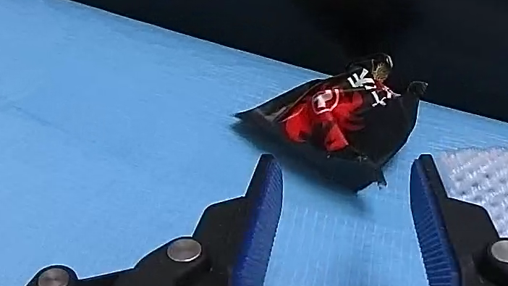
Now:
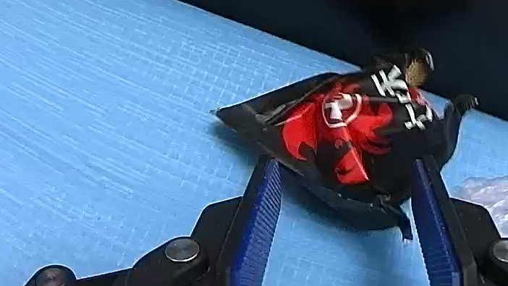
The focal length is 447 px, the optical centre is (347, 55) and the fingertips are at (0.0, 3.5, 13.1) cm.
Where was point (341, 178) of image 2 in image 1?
[329, 146]
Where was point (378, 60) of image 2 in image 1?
[351, 66]
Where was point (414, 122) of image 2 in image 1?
[378, 101]
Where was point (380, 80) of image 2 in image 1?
[353, 79]
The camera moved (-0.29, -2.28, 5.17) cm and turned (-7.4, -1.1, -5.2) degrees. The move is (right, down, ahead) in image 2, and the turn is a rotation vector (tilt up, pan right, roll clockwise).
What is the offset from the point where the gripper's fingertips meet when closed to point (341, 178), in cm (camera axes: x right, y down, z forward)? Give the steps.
Match in image 1: (329, 146)
Lens distortion: small
Without the rotation = (329, 146) rotated by (7.4, 1.1, 5.2) degrees = (332, 86)
Shift in y = 86 - 178 = -92 px
Pixels from centre = 86 - 55 = 31 px
Depth = (focal length · move down - pixels from centre · move ahead) / shift = (447 · (-2.28) - 31 · 5.17) / (-92) = (-1019.16 - 160.27) / (-92) = -1179.43 / (-92) = 12.8 cm
Right of the camera = (x - centre x) · depth / focal length = (341 - 347) · 12.8 / 447 = -0.2 cm
Down from the camera = (y - centre y) · depth / focal length = (178 - 55) · 12.8 / 447 = 3.5 cm
From the fingertips = (right, down, depth) - fingertips = (-0.2, 3.5, 12.8) - (0.0, 3.5, 13.1) = (-0.2, 0.0, -0.3) cm
Would closing now pinch that exact spot? yes
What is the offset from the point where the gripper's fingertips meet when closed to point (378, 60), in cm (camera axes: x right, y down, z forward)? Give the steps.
Match in image 1: (351, 66)
Lens distortion: small
Without the rotation = (351, 66) rotated by (7.4, 1.1, 5.2) degrees = (361, 9)
Shift in y = 9 - 60 = -51 px
Pixels from centre = 9 - 55 = -46 px
Depth = (focal length · move down - pixels from centre · move ahead) / shift = (447 · (-2.28) - (-46) · 5.17) / (-51) = (-1019.16 - (-237.82)) / (-51) = -781.34 / (-51) = 15.3 cm
Right of the camera = (x - centre x) · depth / focal length = (378 - 347) · 15.3 / 447 = 1.1 cm
Down from the camera = (y - centre y) · depth / focal length = (60 - 55) · 15.3 / 447 = 0.2 cm
From the fingertips = (right, down, depth) - fingertips = (1.1, 0.2, 15.3) - (0.0, 3.5, 13.1) = (1.1, -3.3, 2.2) cm
Would closing now pinch that exact spot? no
